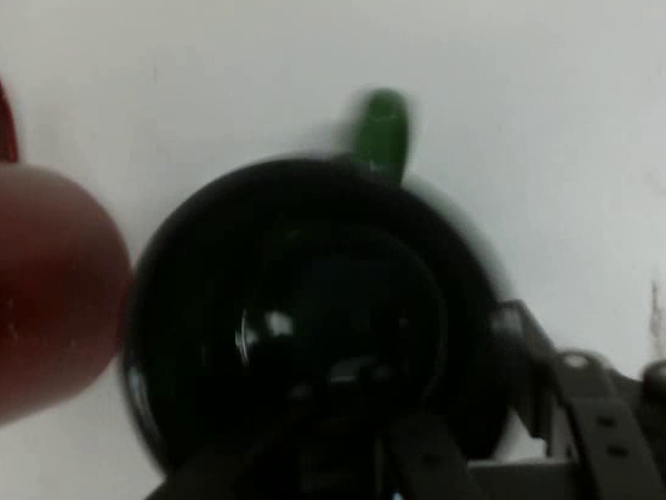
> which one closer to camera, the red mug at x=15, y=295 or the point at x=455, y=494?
The closer one is the point at x=455, y=494.
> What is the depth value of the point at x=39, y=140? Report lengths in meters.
Depth: 0.264 meters.
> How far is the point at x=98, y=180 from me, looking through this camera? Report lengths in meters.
Somewhere near 0.260 meters.
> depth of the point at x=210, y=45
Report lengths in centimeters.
The depth is 25.4 centimeters.
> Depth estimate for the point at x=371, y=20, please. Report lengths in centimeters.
Around 24.4 centimeters.
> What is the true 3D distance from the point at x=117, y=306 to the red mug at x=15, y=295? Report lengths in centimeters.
Close to 6.1 centimeters.
